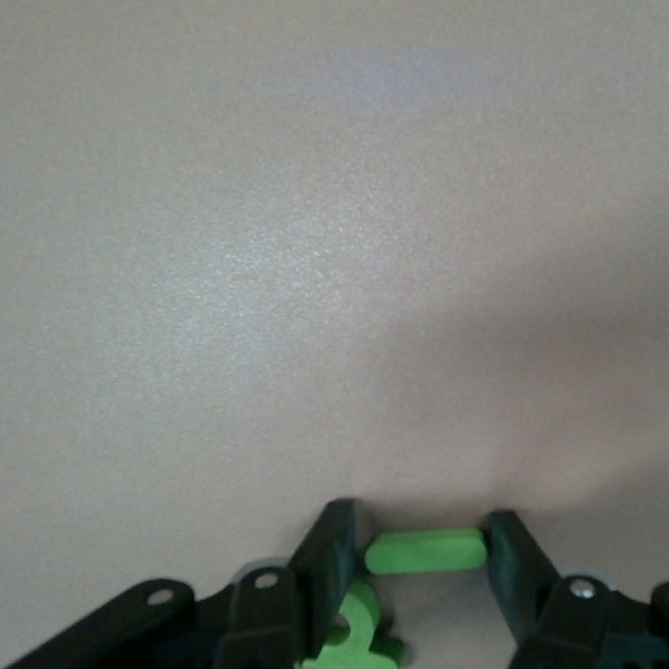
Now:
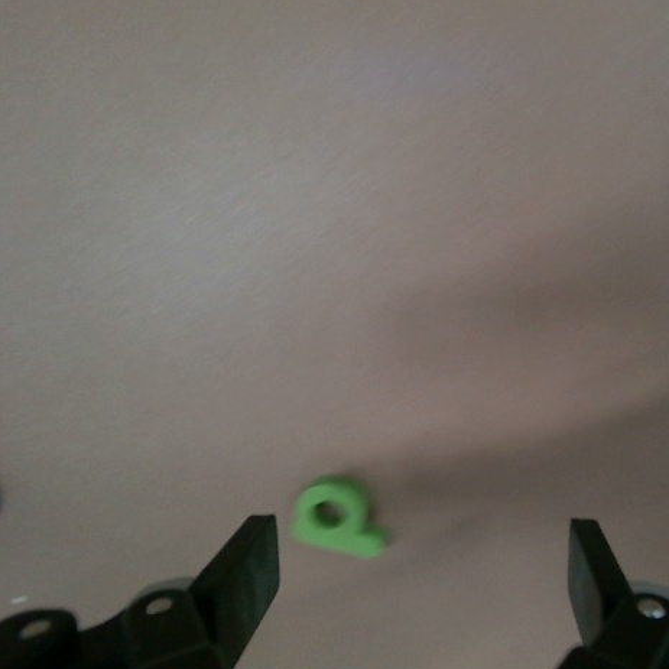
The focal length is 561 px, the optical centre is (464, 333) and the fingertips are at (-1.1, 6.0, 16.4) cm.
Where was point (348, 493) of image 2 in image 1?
[352, 600]
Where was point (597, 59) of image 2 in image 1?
[644, 22]
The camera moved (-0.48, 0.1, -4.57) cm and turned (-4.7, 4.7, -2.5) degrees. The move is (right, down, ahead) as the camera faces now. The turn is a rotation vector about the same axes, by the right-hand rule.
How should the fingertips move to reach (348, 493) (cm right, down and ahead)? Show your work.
Same point in image 1: (352, 600)
Lens distortion: small
Corrected for the turn = (352, 600) rotated by (4.7, -4.7, 2.5) degrees = (298, 544)
Shift in y = 544 − 493 = 51 px
Pixels from centre = 544 − 333 = 211 px
Depth = (focal length × move down − pixels from centre × move ahead) / shift = (561 × 0.1 − 211 × (-4.57)) / 51 = (56.1 − (-964.27)) / 51 = 1020.37 / 51 = 20.0 cm
Right of the camera = (x − centre x) × depth / focal length = (348 − 464) × 20.0 / 561 = -4.1 cm
Down from the camera = (y − centre y) × depth / focal length = (493 − 333) × 20.0 / 561 = 5.7 cm
From the fingertips = (right, down, depth) − fingertips = (-4.1, 5.7, 20.0) − (-1.1, 6.0, 16.4) = (-3.0, -0.3, 3.6) cm
Between the fingers? no
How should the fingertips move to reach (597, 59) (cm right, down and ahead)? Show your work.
Same point in image 1: (644, 22)
Lens distortion: small
Corrected for the turn = (644, 22) rotated by (4.7, -4.7, 2.5) degrees = (617, -25)
Shift in y = -25 − 59 = -84 px
Pixels from centre = -25 − 333 = -358 px
Depth = (focal length × move down − pixels from centre × move ahead) / shift = (561 × 0.1 − (-358) × (-4.57)) / (-84) = (56.1 − 1636.06) / (-84) = -1579.96 / (-84) = 18.8 cm
Right of the camera = (x − centre x) × depth / focal length = (597 − 464) × 18.8 / 561 = 4.5 cm
Down from the camera = (y − centre y) × depth / focal length = (59 − 333) × 18.8 / 561 = -9.2 cm
From the fingertips = (right, down, depth) − fingertips = (4.5, -9.2, 18.8) − (-1.1, 6.0, 16.4) = (5.6, -15.2, 2.4) cm
Between the fingers? no
